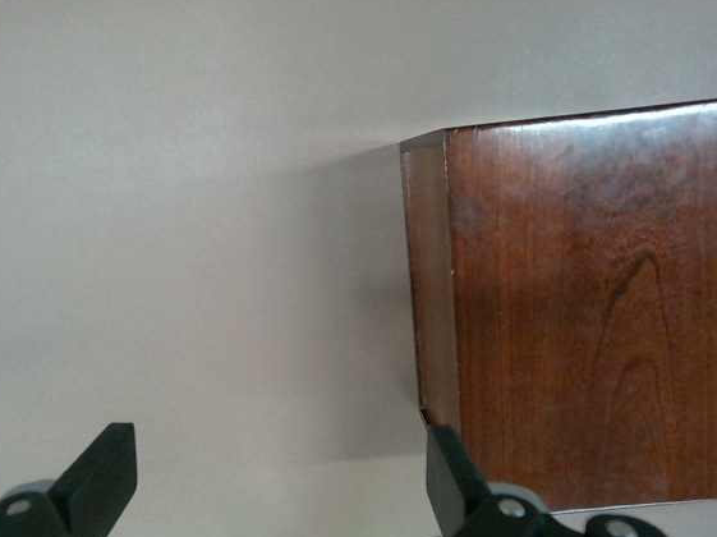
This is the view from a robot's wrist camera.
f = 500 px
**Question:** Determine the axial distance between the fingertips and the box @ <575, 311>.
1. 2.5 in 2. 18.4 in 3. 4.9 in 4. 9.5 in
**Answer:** 4.

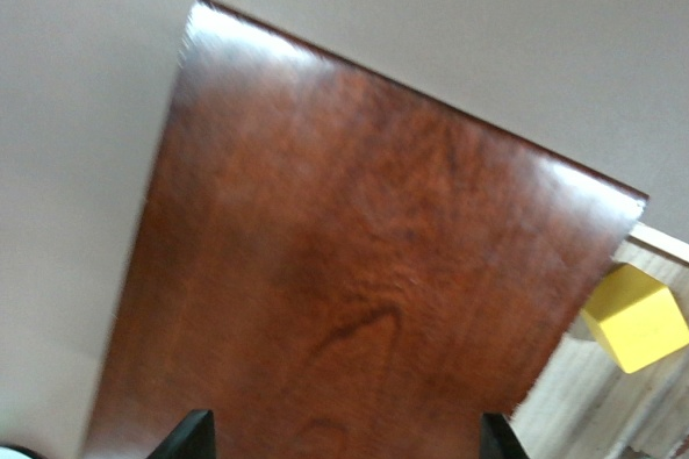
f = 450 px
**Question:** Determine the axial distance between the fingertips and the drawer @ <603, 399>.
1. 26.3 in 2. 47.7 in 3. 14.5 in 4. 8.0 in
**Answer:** 4.

